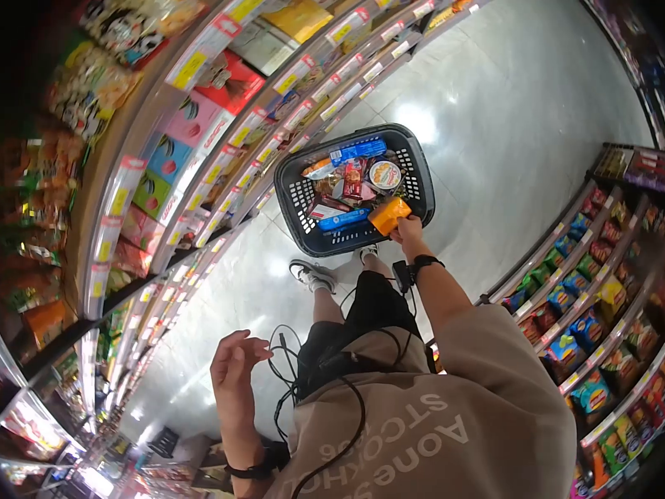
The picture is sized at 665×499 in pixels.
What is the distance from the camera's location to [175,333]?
167.5cm

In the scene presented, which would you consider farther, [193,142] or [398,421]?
[193,142]

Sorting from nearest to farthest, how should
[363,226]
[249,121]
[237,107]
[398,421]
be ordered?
1. [398,421]
2. [237,107]
3. [249,121]
4. [363,226]

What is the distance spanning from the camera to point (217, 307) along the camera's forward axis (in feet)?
5.10

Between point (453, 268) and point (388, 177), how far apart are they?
0.78 metres

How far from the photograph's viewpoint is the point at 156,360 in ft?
6.11

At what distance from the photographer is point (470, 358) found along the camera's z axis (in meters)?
0.28

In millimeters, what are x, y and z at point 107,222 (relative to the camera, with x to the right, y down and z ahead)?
(-314, -40, 253)

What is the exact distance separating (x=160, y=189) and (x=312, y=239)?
23.28 inches

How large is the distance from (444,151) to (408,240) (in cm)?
85.7

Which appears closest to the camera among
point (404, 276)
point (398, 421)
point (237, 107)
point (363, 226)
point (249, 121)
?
point (398, 421)

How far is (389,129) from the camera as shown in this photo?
2.543 ft

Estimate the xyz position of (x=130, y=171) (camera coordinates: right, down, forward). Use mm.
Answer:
(-250, -99, 234)

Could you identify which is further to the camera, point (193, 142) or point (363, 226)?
point (363, 226)

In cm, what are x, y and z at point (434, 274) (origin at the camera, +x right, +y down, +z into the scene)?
(20.6, 5.0, 48.6)

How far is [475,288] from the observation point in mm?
1360

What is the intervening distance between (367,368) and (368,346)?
0.08 m

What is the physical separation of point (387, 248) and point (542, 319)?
94.1 cm

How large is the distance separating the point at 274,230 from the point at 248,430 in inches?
46.03

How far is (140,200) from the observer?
43.4 cm

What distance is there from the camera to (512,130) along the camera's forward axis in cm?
103.7

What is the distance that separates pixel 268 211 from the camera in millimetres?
1358
